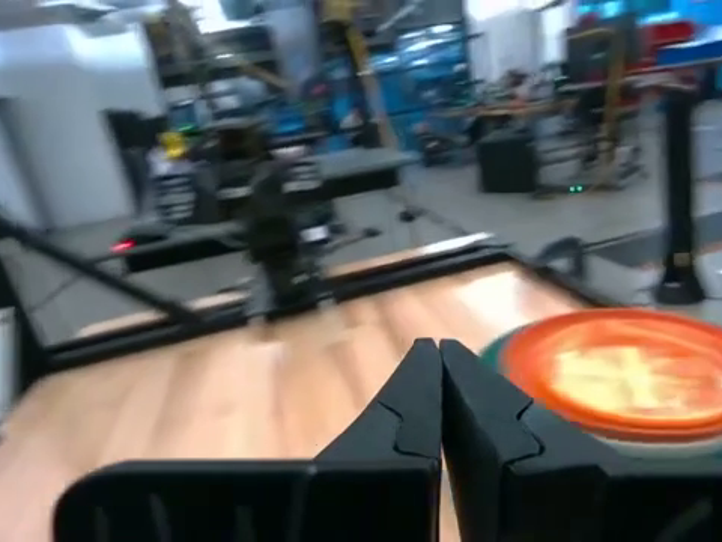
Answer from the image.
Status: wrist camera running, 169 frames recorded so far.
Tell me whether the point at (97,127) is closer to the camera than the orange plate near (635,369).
nope

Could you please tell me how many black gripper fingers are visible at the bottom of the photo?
There are two black gripper fingers visible.

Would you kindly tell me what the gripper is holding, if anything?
The gripper does not appear to be holding anything.

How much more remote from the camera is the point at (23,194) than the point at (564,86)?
~1.0m

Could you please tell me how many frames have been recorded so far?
So far, 169 frames have been recorded.

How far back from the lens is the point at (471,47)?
~5.4m

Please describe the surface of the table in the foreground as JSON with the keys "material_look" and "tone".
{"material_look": "wood", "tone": "light"}

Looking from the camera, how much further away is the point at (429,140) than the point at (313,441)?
~5.4m

